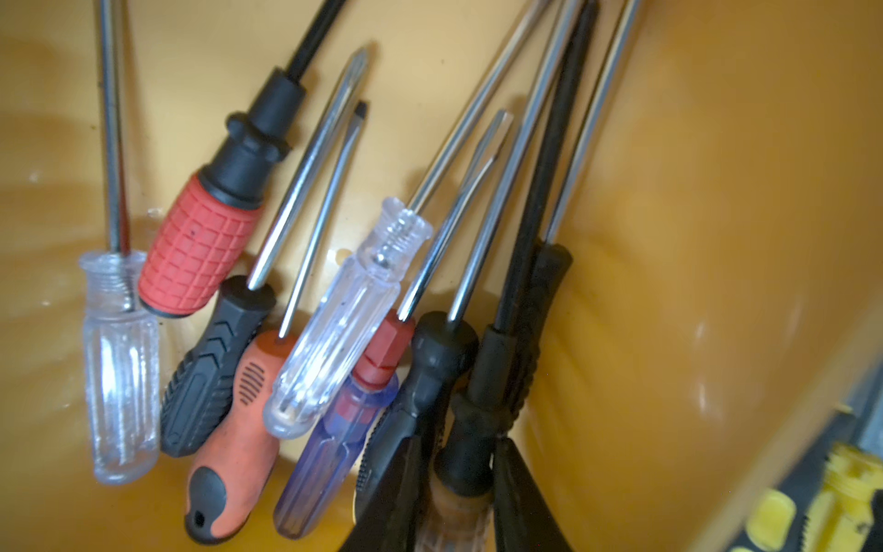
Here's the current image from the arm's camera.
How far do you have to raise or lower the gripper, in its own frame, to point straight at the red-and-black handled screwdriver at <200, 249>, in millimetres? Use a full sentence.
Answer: The TCP, moving up or down in the tool frame to center on the red-and-black handled screwdriver at <200, 249>, needs to go 54 mm up.
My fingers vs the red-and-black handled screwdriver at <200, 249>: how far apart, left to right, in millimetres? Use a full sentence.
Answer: Compared with the fingertips, the red-and-black handled screwdriver at <200, 249> sits off to the side by 73 mm to the left.
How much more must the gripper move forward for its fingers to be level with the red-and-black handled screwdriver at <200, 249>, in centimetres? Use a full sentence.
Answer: Along the tool axis, the red-and-black handled screwdriver at <200, 249> sits beyond the tool tip by 2.2 cm.
